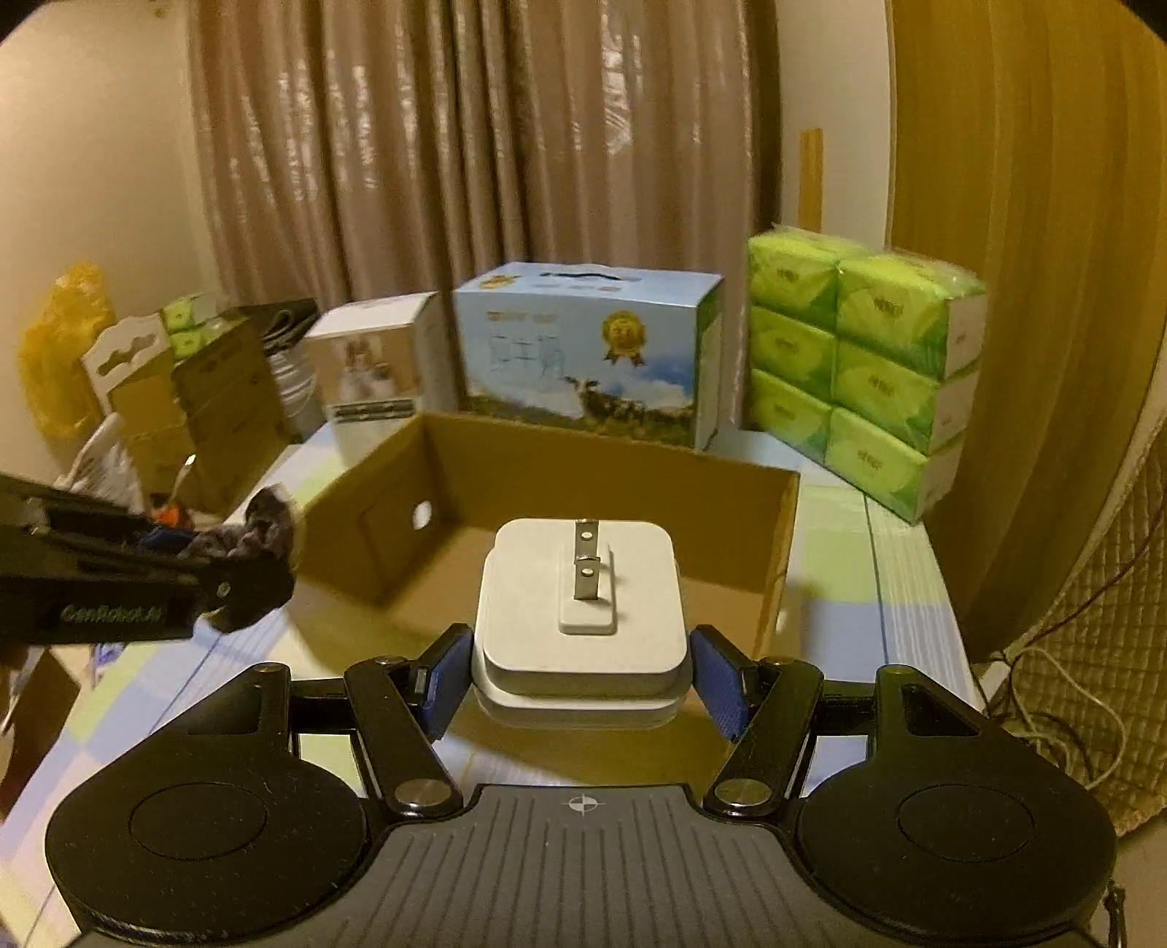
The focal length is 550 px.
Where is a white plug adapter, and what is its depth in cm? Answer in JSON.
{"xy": [581, 639], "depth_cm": 11.8}
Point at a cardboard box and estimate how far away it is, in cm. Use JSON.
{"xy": [605, 350], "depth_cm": 52.4}
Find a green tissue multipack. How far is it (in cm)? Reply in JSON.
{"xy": [917, 311], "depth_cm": 38.6}
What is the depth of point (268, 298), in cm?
158.9
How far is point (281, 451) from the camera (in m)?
1.375
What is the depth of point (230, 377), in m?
1.119
